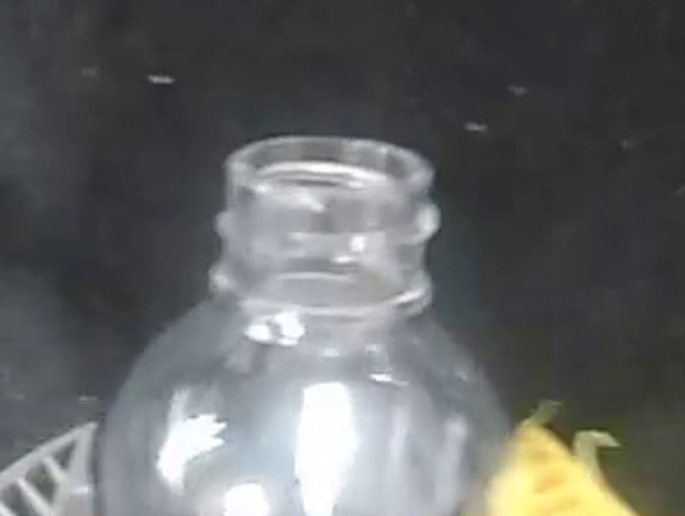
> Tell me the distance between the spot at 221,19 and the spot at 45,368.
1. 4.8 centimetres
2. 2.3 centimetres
1. 4.8 centimetres
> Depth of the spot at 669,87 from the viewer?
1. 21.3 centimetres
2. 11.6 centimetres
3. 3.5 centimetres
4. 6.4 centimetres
2. 11.6 centimetres
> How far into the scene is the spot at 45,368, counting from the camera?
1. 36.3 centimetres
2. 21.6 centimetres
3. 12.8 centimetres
3. 12.8 centimetres
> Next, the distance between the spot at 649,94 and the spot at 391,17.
2.8 centimetres.
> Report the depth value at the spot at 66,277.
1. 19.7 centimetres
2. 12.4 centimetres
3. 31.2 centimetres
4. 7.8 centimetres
2. 12.4 centimetres
